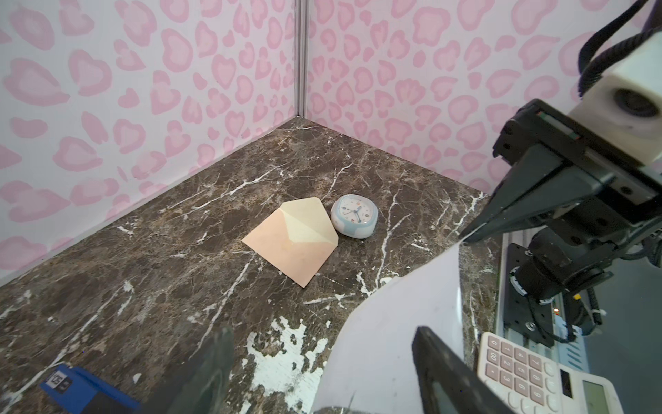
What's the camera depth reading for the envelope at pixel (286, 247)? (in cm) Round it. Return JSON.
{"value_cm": 47}

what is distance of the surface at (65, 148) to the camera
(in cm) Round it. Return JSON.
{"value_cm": 40}

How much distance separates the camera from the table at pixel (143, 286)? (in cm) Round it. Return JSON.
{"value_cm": 39}

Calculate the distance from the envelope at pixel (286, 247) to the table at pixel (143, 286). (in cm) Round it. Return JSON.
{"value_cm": 25}

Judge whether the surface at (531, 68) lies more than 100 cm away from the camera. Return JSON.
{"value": false}

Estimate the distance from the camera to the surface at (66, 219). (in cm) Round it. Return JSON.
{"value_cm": 44}

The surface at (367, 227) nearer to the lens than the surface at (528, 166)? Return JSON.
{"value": false}

